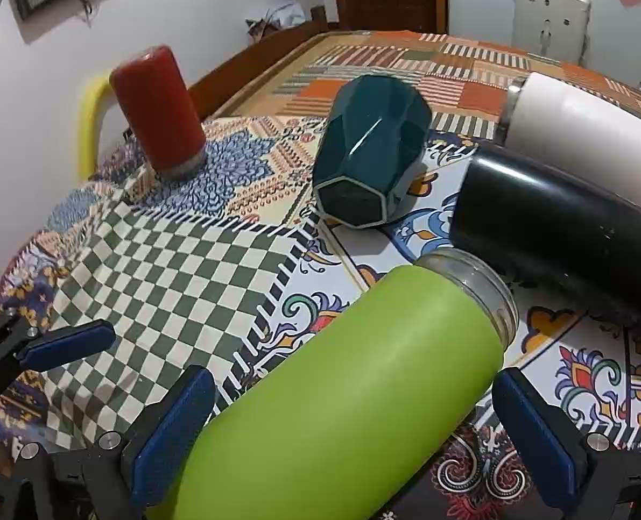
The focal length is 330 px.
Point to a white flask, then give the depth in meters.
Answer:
(598, 138), 0.126 meters

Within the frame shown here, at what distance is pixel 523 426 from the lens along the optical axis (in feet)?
0.24

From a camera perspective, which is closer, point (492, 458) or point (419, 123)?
point (492, 458)

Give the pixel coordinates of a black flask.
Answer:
(598, 267)

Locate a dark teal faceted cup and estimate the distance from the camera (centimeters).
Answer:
[372,164], 16.8 centimeters

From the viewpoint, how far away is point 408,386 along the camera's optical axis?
90 millimetres

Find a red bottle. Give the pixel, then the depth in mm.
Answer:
[159, 108], 229 mm

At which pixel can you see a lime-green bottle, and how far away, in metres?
(328,406), 0.087 metres

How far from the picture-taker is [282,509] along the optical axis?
0.07 meters

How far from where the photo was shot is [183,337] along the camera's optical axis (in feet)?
0.59

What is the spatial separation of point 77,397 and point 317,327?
171mm

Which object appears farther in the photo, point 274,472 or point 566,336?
point 566,336

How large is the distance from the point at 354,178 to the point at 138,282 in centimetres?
16.8

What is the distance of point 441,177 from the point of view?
22.5 centimetres

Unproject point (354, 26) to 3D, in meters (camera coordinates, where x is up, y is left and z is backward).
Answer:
(1.898, -0.227, -2.205)

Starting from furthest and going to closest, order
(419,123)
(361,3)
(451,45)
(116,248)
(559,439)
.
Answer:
(361,3) → (451,45) → (116,248) → (419,123) → (559,439)

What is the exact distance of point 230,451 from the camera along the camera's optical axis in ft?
0.27

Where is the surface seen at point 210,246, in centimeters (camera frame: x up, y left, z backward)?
(1.0, 7.7, -22.4)

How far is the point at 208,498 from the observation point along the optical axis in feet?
0.24

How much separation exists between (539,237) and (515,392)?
75mm

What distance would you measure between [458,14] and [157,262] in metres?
2.04

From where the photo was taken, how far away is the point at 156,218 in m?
0.26
